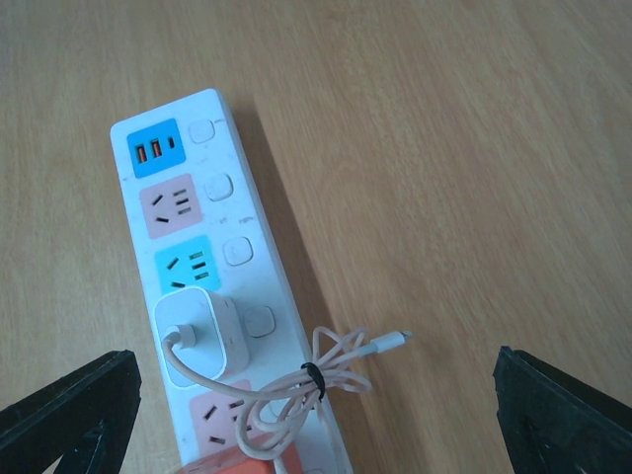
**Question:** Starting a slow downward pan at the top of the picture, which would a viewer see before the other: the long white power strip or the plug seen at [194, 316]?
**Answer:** The long white power strip

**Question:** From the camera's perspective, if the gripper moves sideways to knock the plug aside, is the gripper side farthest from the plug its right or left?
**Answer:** Right

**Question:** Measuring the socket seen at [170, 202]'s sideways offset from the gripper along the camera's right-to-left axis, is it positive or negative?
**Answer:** Positive

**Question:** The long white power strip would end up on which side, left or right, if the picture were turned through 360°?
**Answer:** Left

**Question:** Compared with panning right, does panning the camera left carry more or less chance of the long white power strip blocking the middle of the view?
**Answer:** More

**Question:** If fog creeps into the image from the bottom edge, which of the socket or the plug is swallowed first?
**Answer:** The plug

